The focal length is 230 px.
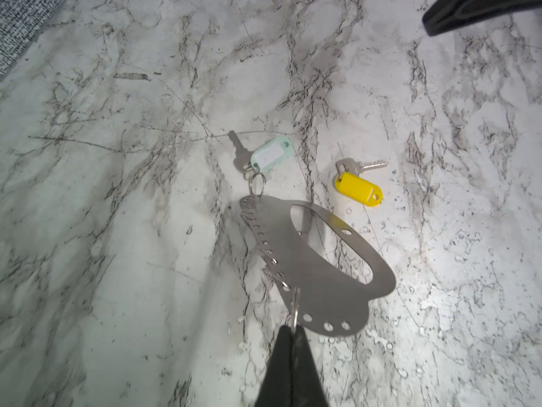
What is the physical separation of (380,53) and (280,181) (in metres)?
0.22

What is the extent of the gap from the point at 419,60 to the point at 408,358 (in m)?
0.32

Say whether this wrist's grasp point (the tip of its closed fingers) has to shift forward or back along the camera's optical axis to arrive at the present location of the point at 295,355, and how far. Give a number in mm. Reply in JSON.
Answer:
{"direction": "back", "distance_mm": 19}

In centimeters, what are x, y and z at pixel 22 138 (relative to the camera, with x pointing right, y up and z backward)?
(-26.8, 6.5, -27.2)

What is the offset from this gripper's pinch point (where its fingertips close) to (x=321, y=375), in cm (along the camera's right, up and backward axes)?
(3.3, -7.3, -8.0)

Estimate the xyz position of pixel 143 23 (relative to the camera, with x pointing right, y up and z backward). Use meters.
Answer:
(-0.172, 0.229, -0.331)

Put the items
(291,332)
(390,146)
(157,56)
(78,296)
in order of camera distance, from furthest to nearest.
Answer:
1. (157,56)
2. (390,146)
3. (78,296)
4. (291,332)

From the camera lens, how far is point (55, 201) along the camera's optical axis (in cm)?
24.2

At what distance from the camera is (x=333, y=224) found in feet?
0.70

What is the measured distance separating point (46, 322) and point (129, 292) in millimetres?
67

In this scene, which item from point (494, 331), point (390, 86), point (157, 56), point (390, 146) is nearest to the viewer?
point (494, 331)

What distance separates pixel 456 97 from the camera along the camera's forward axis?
0.26 m

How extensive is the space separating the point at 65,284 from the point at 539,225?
0.44m

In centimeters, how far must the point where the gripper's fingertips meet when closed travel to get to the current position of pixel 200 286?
13.1

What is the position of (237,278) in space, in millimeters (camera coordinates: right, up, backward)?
(-28, -62, -204)

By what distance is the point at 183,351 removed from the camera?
187mm

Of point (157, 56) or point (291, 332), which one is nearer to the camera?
point (291, 332)

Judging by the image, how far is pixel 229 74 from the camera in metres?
0.29

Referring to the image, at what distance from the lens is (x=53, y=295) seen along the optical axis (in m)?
0.21

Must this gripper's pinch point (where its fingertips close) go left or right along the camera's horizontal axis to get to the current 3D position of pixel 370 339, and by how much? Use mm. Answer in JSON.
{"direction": "right", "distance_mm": 75}

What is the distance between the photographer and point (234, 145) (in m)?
0.25

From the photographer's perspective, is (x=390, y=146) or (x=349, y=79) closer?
(x=390, y=146)

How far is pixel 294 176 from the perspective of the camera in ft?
0.77

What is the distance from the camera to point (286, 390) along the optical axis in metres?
0.06

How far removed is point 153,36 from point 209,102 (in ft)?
0.45

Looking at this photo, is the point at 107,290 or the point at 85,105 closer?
the point at 107,290

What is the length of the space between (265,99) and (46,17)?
32.9cm
